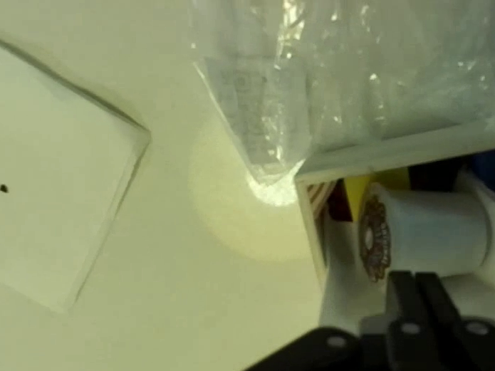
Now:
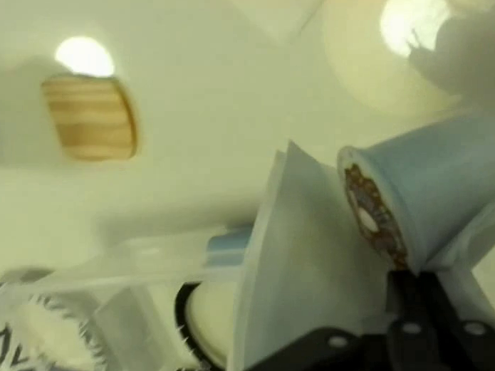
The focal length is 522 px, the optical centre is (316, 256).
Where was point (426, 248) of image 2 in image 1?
moved
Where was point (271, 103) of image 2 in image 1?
[62, 368]
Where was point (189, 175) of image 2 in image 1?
out of view
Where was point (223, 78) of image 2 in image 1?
[6, 351]
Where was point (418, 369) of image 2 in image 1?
on the gripper
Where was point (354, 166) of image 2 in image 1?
moved
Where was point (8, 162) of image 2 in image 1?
out of view
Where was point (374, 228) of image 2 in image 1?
moved
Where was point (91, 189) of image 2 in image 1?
out of view
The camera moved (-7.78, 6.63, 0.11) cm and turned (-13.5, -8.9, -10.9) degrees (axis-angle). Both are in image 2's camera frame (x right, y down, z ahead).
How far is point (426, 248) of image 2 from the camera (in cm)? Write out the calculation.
Match in image 1: it moved, so can't triangulate
Depth ~ 15.9 cm
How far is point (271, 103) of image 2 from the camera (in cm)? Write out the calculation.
Match in image 1: (62, 368)
Lens distortion: small
Without the rotation = (62, 368) rotated by (13.5, 8.9, 10.9) degrees = (154, 202)
Parallax in x = 154 - 271 = -117 px
Pixels from centre = 154 - 316 = -162 px
Depth = (focal length * move right - pixels from centre * move ahead) / parallax = (522 * (-7.78) - (-162) * 0.11) / (-117) = (-4061.16 - (-17.82)) / (-117) = -4043.34 / (-117) = 34.6 cm
